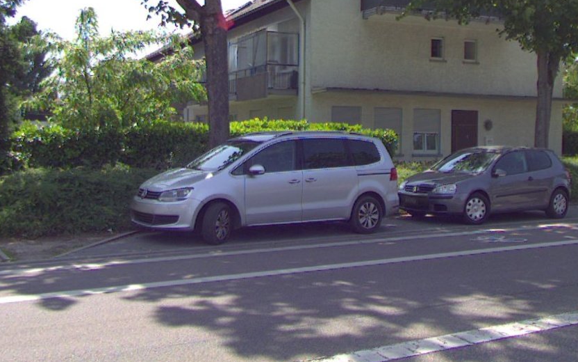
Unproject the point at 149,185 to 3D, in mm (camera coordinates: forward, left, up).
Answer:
(10533, 2174, -72)

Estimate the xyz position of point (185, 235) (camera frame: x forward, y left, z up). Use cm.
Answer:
(1092, 166, -83)

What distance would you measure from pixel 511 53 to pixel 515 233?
62.5 feet

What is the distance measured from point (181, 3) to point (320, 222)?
202 inches

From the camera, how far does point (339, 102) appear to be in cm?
2546

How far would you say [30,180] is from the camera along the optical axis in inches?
436

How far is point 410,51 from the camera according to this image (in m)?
26.6

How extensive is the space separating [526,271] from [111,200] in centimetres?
704

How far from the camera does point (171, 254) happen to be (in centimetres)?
920

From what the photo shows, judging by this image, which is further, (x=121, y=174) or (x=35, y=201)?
(x=121, y=174)

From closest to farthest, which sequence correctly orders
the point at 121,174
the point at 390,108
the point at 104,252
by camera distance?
the point at 104,252
the point at 121,174
the point at 390,108

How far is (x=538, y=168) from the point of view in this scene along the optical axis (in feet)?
48.1

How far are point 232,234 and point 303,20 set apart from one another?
15432mm

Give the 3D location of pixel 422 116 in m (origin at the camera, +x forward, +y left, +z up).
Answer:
(27.09, -5.19, 2.42)

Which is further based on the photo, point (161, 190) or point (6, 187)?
point (6, 187)

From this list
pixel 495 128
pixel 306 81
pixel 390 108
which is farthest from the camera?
pixel 495 128

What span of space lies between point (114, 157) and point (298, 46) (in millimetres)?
10795

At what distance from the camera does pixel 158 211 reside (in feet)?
33.7

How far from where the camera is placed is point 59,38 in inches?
658

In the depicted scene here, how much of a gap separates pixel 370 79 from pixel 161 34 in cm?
1043

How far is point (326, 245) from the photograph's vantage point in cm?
1004

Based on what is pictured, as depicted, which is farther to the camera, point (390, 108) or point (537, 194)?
point (390, 108)

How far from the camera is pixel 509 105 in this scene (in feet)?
94.7
